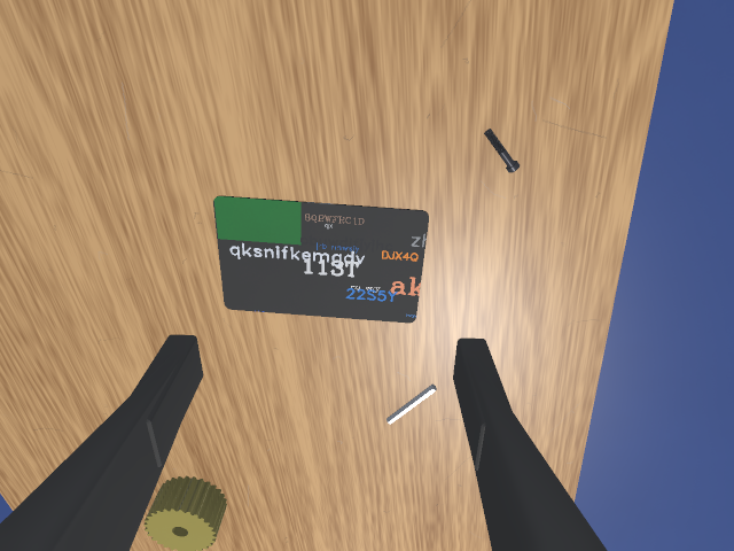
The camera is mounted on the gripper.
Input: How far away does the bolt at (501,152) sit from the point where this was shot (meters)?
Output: 0.175 m
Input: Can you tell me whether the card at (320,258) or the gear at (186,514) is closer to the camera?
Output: the card
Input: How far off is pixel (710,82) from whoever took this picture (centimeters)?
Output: 16.4 cm
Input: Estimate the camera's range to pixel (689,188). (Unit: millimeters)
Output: 182 mm
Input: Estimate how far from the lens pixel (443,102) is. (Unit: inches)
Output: 6.7 in
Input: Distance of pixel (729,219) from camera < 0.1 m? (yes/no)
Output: no
